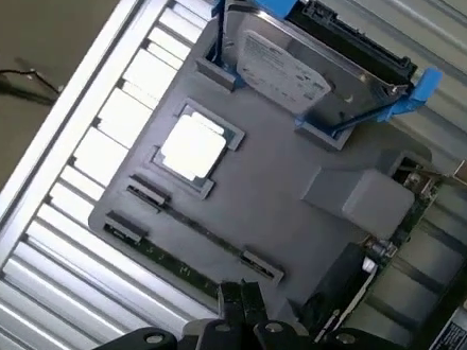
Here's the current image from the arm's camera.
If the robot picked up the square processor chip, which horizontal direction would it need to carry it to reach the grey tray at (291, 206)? right
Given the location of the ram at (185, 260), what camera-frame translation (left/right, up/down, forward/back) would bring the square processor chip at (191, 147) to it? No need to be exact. left 6 mm, then down 93 mm, then forward 17 mm
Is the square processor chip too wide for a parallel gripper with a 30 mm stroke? yes
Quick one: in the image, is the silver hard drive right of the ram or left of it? right
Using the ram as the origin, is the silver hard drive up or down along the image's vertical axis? up
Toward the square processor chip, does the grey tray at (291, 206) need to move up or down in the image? up
